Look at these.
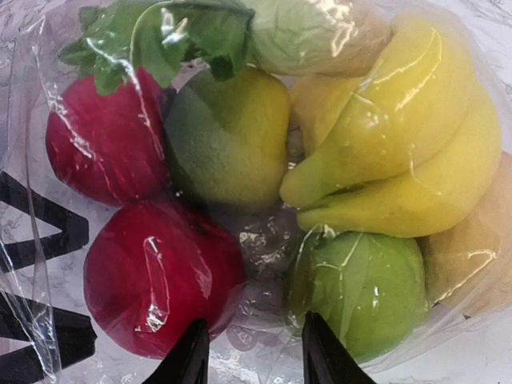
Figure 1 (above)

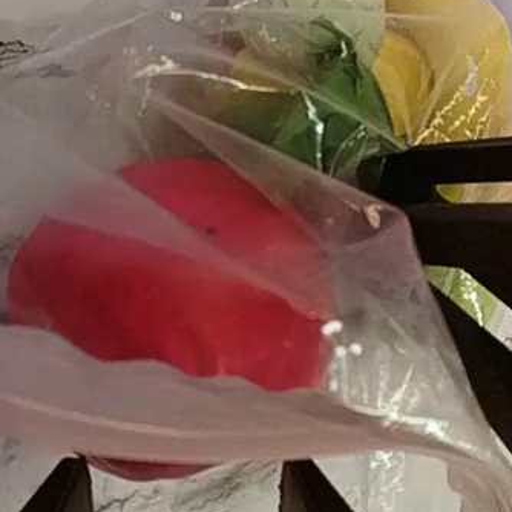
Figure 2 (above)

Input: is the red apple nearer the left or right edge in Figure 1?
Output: left
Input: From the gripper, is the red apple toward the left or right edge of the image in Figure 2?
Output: left
